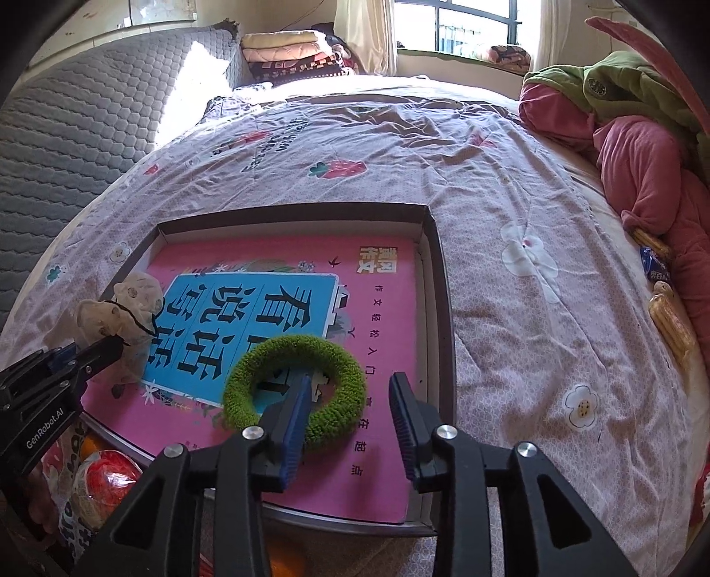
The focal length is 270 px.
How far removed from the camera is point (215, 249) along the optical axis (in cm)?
24.8

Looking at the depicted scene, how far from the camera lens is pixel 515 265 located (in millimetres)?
205

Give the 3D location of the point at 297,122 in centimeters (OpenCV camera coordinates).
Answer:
(-11.6, -40.2, 47.4)

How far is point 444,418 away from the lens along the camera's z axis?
0.114 meters

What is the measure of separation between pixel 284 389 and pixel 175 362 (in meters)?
0.092

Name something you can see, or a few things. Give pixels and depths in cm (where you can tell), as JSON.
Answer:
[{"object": "green ring", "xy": [295, 391]}, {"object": "pink book", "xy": [377, 319], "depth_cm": 17.9}]

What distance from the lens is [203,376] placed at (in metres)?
0.160

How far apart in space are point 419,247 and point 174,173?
1.571ft

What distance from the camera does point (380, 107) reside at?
19.06 inches

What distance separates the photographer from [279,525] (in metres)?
0.107

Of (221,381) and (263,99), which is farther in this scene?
(263,99)

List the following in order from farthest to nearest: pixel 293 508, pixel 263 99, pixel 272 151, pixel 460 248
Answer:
pixel 263 99 → pixel 272 151 → pixel 460 248 → pixel 293 508

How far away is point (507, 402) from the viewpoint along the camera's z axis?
0.136 m

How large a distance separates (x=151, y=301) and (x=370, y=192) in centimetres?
24.9

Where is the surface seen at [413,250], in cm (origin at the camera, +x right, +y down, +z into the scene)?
(5.0, -4.9, 21.6)

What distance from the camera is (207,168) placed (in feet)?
1.238

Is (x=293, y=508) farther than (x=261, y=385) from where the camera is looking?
No

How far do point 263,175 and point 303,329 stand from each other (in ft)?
0.909
